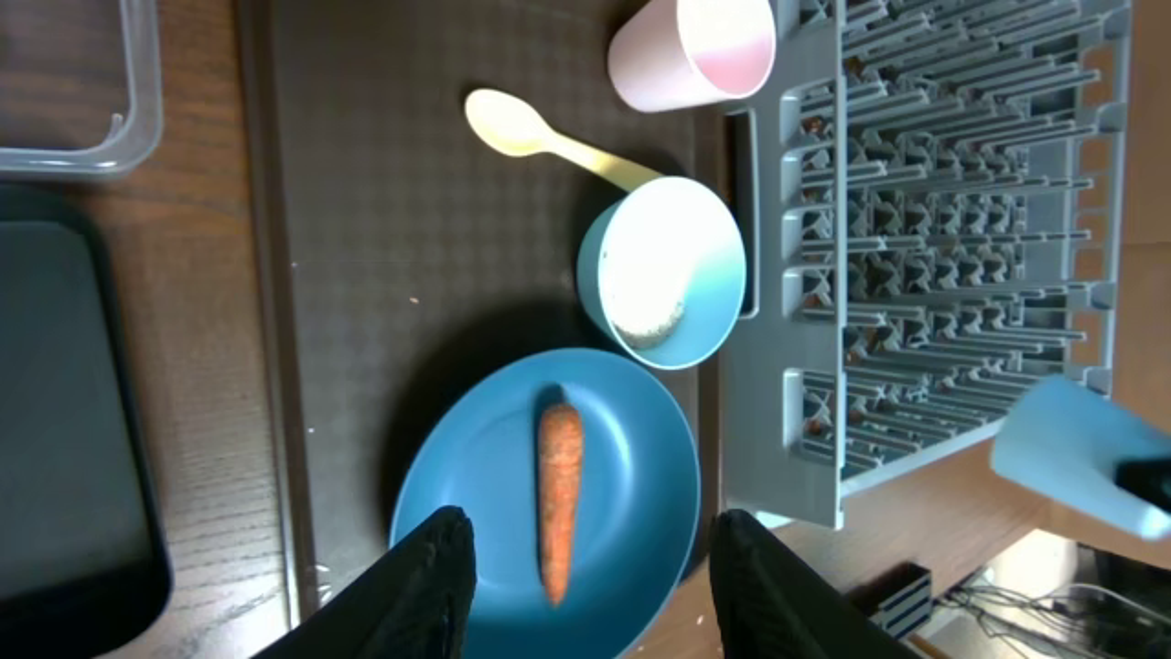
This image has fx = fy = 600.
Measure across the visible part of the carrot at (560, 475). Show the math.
True size ≈ 12.9 cm
Endpoints: (560, 405), (560, 601)
Apparent size = 601 - 405 = 196 px
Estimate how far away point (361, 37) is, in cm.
30.6
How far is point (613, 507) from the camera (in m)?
0.408
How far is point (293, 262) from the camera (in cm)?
29.7
